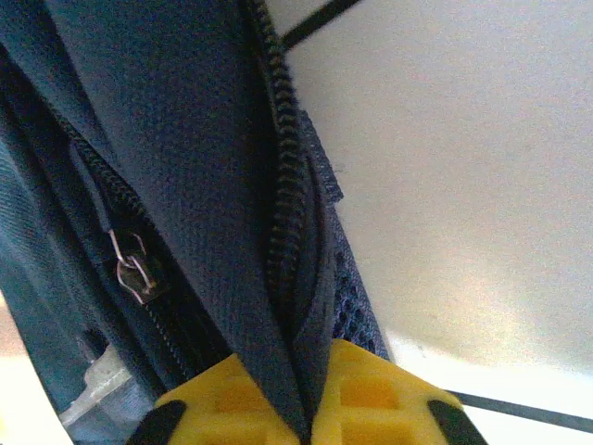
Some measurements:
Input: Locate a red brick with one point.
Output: No red brick visible.
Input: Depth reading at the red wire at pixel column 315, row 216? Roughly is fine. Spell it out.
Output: Red wire not visible.
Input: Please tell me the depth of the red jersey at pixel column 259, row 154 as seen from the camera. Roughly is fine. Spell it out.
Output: Red jersey not visible.
